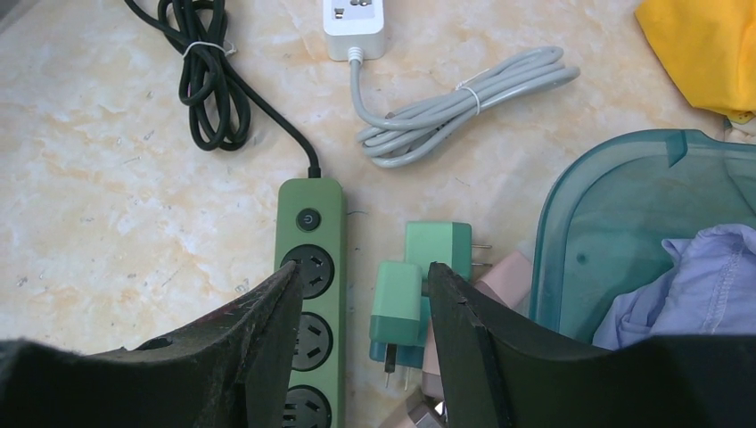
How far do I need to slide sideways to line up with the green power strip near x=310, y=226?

4.2 centimeters to the left

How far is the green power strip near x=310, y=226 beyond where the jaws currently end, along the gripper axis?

8.5 centimeters

